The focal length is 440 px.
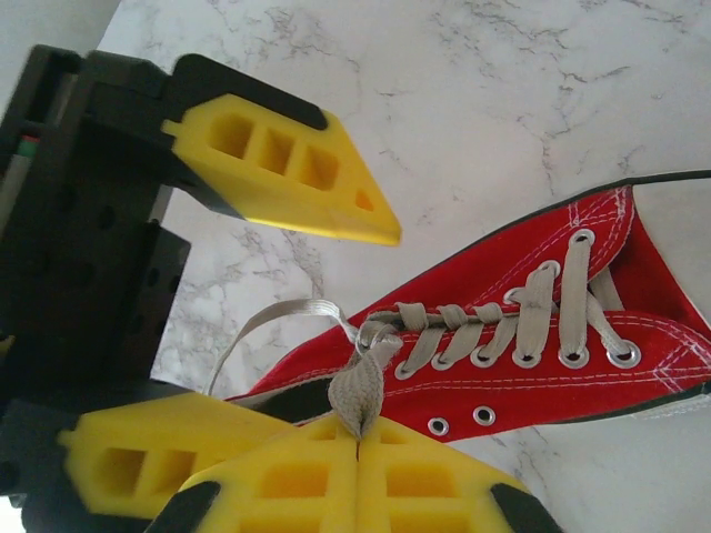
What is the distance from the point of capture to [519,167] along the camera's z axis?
221 mm

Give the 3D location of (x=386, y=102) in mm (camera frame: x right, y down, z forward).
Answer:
(19, -105, 275)

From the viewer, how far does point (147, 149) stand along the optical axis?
0.109 m

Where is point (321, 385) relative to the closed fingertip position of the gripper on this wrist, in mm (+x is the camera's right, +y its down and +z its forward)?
(-15, 14, 97)

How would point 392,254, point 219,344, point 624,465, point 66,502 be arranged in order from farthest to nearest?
1. point 219,344
2. point 392,254
3. point 624,465
4. point 66,502

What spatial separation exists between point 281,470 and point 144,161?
8.9 centimetres

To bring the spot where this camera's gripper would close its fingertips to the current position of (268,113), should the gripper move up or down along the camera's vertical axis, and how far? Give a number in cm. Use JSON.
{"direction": "up", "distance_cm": 7.7}

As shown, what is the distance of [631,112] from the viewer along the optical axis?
7.81 inches

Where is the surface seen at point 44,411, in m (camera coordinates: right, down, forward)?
(-0.071, 0.032, 0.099)

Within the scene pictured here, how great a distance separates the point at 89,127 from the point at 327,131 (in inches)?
2.29

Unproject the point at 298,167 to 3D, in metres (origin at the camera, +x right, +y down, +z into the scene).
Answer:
(-0.015, -0.027, 0.115)

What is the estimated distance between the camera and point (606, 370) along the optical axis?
15.0 cm

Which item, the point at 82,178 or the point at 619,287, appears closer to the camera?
the point at 82,178

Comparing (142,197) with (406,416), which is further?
(406,416)

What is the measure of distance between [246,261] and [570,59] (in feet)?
0.757

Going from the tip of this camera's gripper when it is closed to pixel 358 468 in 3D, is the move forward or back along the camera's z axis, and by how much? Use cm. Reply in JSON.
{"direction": "back", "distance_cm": 2.4}

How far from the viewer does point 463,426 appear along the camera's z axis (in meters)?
0.174

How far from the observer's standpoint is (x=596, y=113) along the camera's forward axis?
8.13 inches

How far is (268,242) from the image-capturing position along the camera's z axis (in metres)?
0.303

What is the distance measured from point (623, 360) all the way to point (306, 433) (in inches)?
4.75

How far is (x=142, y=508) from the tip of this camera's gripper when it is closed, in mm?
51

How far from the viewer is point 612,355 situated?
149 mm

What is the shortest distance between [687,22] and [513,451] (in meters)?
0.207

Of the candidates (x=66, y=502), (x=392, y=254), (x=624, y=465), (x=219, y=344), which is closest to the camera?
(x=66, y=502)

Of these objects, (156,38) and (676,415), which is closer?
(676,415)

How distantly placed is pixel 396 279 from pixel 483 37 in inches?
5.79

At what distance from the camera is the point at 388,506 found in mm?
59
